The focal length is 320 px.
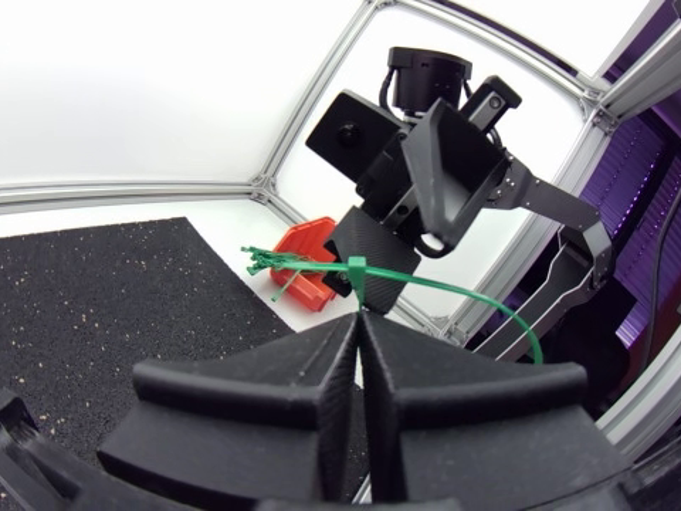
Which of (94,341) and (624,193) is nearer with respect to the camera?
(94,341)

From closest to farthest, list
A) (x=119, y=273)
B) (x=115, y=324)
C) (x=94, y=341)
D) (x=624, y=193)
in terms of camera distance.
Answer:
(x=94, y=341) < (x=115, y=324) < (x=119, y=273) < (x=624, y=193)

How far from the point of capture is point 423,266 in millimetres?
837

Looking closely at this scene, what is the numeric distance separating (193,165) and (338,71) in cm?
49.5

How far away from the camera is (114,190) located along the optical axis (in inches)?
21.01

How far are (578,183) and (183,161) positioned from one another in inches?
37.85

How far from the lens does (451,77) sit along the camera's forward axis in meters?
0.204

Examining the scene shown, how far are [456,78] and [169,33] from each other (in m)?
0.554

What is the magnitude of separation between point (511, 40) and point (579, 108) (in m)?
0.248

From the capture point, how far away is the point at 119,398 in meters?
0.279

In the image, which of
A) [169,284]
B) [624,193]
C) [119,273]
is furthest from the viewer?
[624,193]

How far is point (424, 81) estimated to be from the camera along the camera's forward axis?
208 mm

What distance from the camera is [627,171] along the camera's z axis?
173.1cm

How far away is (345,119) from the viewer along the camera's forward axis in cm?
18.2

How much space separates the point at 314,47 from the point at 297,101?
176 millimetres

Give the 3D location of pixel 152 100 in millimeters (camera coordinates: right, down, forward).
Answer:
(-389, -305, 518)

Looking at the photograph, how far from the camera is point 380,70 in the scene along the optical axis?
0.787 metres

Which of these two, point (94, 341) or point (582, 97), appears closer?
point (94, 341)

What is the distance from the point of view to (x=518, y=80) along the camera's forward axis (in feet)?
2.086

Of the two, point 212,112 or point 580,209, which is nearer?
point 580,209

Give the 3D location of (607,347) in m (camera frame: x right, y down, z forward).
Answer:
(1.141, 0.427, 0.995)

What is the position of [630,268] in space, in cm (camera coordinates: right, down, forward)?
(225.9, 16.2, 175.9)

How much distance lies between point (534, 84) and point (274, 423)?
887 millimetres
